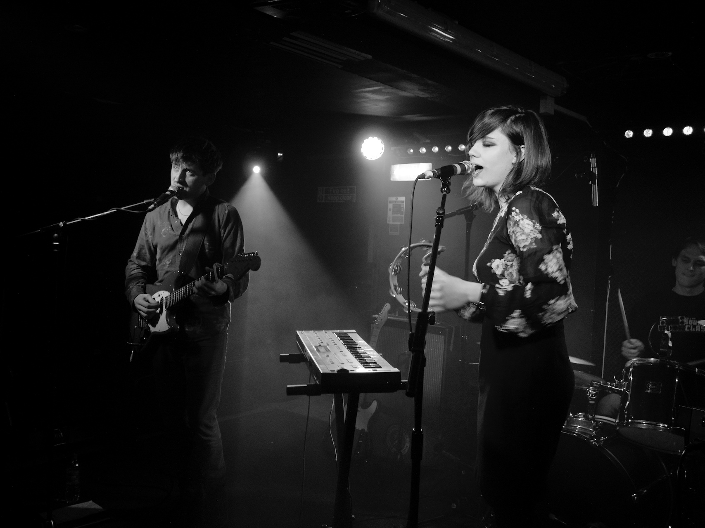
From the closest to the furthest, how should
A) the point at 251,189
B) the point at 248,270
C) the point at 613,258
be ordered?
the point at 248,270 < the point at 613,258 < the point at 251,189

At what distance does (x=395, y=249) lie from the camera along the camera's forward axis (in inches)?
237

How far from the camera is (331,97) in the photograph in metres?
4.86

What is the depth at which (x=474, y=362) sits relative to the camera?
14.4 ft

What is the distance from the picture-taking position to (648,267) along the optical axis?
166 inches

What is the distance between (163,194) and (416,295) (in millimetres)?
3073

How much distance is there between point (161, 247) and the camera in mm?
3367

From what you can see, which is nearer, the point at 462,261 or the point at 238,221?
the point at 238,221

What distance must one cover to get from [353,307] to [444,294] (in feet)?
15.3

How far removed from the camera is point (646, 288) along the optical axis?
13.8 feet

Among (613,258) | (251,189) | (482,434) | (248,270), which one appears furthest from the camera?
(251,189)

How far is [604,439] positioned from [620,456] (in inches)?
4.8

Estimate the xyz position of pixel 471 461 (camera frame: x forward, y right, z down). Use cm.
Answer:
(433, 99, 165)

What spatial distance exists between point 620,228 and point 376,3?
311cm

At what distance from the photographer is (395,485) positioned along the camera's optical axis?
3.95 meters

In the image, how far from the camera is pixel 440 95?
3.62m

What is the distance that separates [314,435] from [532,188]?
12.7ft

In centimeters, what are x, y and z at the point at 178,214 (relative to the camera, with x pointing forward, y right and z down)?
(343, -114, -33)

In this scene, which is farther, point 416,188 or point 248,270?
point 416,188

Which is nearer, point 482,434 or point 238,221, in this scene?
point 482,434

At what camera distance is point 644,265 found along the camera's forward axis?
424 cm

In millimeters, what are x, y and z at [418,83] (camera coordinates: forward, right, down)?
(3324, 420, -1153)

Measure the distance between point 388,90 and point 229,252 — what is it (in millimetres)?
2135
